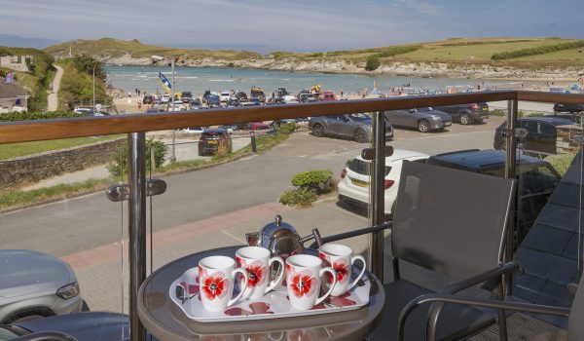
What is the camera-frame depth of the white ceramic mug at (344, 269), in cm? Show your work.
Opposite edges: (337, 243), (337, 296)
Real span across the line of sight ~ 12.7 cm
Span in the image = 296 - 243 = 53 px
Focal length ~ 550 px
Depth = focal length * real span / span in the image = 550 * 12.7 / 53 = 131.8 cm
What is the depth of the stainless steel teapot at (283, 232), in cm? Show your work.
Opposite edges: (253, 232), (316, 255)
Real span across the line of sight ~ 18.1 cm
Span in the image = sqrt((316 - 253)**2 + (255 - 232)**2) = 67 px
Depth = focal length * real span / span in the image = 550 * 18.1 / 67 = 148.6 cm
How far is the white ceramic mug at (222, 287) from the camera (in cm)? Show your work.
Opposite edges: (220, 255), (220, 312)
Real span across the line of sight ~ 12.3 cm
Span in the image = 312 - 255 = 57 px
Depth = focal length * real span / span in the image = 550 * 12.3 / 57 = 118.7 cm
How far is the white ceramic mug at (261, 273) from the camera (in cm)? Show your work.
Opposite edges: (255, 246), (255, 299)
Real span across the line of sight ~ 12.2 cm
Span in the image = 299 - 246 = 53 px
Depth = focal length * real span / span in the image = 550 * 12.2 / 53 = 126.6 cm
